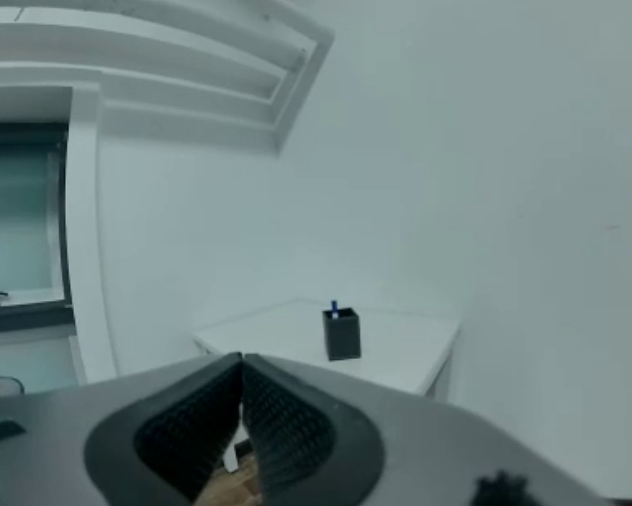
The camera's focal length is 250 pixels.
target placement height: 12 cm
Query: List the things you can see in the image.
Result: There are gripper fingers, a white table, a dark holder with a blue-topped item in it, pale walls, and a dark-framed window.
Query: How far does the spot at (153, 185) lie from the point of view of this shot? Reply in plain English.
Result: The distance between the lens and the spot at (153, 185) is 82.2cm.
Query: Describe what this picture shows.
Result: A gripper's dark fingers point toward a white table in the corner of a pale room, where a small dark container holds something with a blue top.
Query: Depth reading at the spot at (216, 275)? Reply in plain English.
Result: The distance between the lens and the spot at (216, 275) is 103.2cm.
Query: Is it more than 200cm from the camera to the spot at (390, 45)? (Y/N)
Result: N
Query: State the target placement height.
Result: The target placement height is 12 cm.
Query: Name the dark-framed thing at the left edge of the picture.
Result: A window
